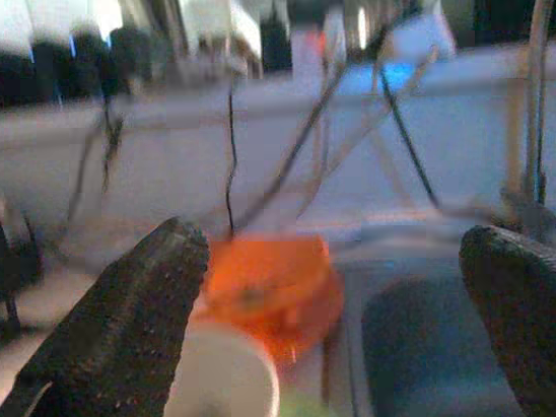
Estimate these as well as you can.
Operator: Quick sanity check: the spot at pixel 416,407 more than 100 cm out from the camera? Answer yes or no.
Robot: No
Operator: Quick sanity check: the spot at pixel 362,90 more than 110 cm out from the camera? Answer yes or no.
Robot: No
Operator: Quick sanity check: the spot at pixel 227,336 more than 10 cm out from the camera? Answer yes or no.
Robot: Yes
